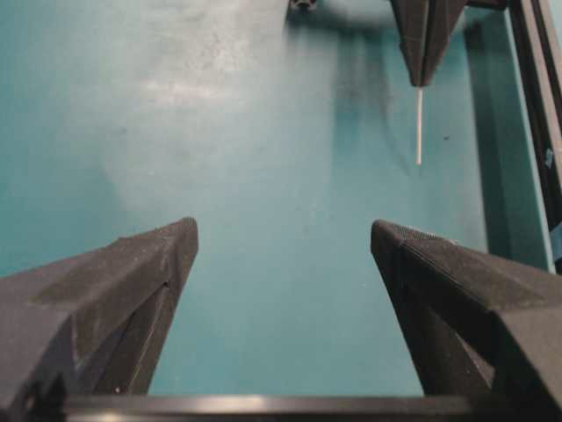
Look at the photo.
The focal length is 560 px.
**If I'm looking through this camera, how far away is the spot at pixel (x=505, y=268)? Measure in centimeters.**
11.3

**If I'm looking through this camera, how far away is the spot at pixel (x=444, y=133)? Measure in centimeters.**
35.9

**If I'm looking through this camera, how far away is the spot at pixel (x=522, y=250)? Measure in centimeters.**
31.0

